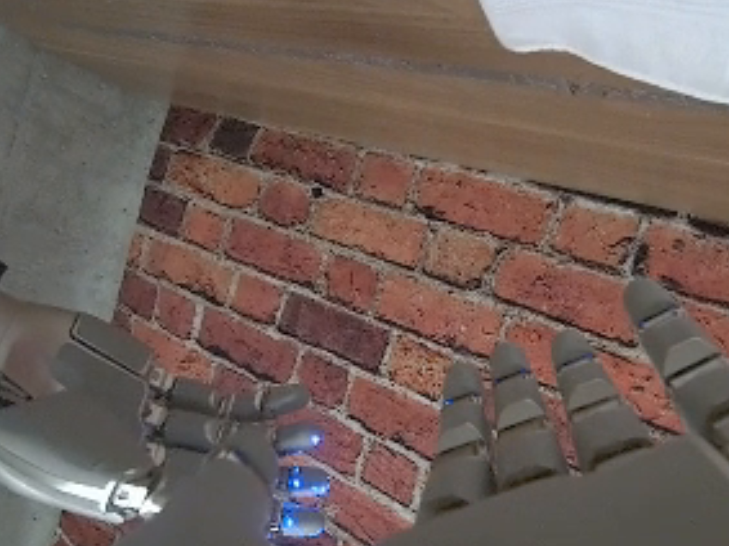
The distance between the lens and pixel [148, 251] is 1.037 metres.
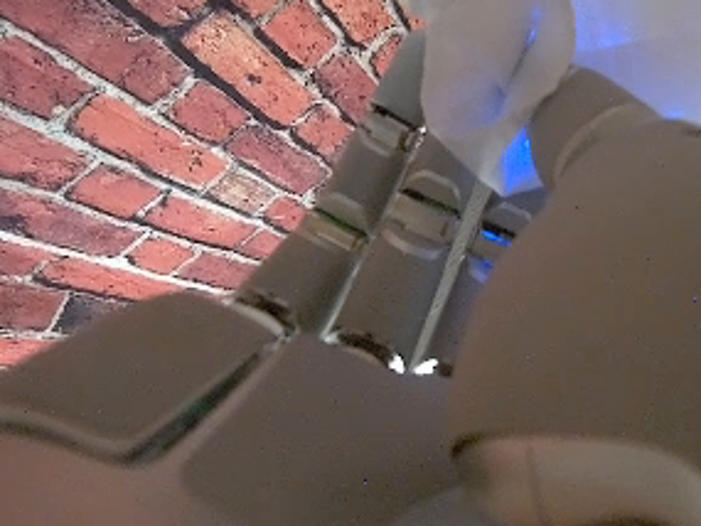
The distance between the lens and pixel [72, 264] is 0.792 metres.
